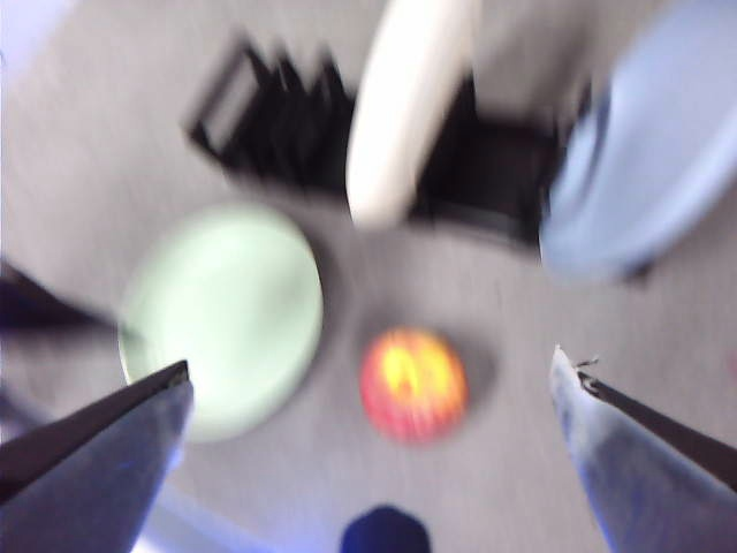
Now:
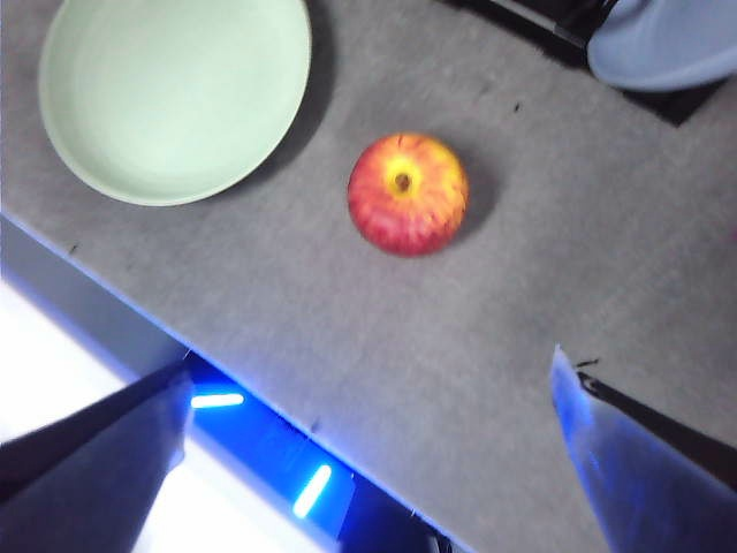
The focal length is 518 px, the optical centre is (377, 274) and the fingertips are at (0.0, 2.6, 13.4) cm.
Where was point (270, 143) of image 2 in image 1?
[302, 364]
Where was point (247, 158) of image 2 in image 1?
[284, 381]
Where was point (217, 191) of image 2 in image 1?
[264, 416]
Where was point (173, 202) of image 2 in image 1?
[234, 432]
